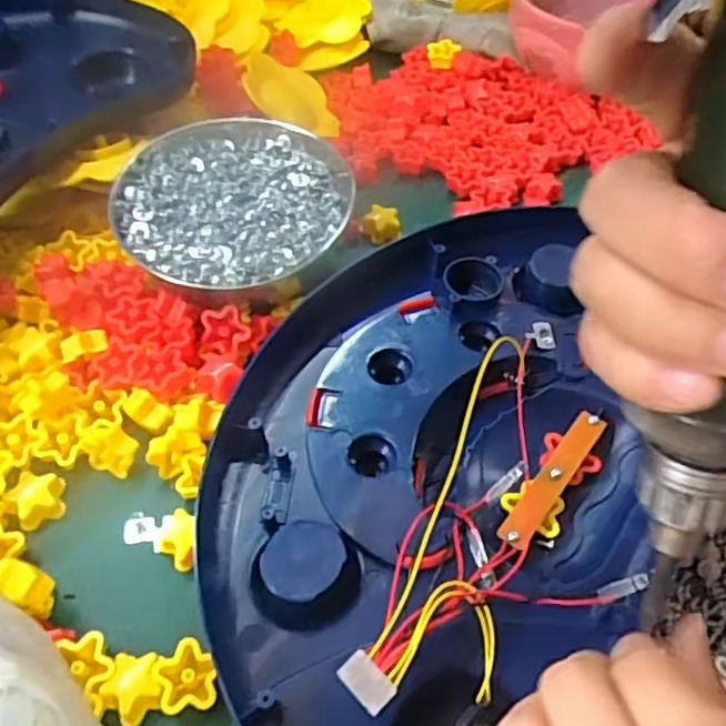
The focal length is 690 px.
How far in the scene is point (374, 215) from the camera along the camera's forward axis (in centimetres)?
42.9

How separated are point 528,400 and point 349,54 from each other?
1.083ft

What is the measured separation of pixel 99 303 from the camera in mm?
357

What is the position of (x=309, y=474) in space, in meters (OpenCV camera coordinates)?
(-0.023, 0.048, 0.298)

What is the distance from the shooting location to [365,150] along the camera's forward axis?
468mm

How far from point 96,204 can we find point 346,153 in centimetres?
16.6

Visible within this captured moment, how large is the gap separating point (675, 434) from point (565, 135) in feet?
1.222

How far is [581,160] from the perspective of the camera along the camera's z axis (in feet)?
1.564

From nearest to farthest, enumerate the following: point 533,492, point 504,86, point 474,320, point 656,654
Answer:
1. point 656,654
2. point 533,492
3. point 474,320
4. point 504,86

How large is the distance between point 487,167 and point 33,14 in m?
0.315

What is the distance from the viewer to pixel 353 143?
470 millimetres

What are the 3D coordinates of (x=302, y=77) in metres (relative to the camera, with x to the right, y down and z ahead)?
(-0.043, -0.205, 0.493)

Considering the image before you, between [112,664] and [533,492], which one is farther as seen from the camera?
[533,492]

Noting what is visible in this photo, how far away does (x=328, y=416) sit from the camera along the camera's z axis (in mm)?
313

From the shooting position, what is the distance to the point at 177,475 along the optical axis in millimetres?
325

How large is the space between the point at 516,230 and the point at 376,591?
20.4 cm

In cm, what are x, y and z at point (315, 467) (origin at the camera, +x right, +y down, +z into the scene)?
(-2.1, 4.6, 30.0)

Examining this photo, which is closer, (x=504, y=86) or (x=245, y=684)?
(x=245, y=684)

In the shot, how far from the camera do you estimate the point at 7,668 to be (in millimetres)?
211

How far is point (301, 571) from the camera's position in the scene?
25.6cm

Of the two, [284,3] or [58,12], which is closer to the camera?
[58,12]

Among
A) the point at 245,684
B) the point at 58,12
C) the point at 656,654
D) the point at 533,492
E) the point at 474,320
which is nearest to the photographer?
the point at 656,654

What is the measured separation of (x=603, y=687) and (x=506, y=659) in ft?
0.253
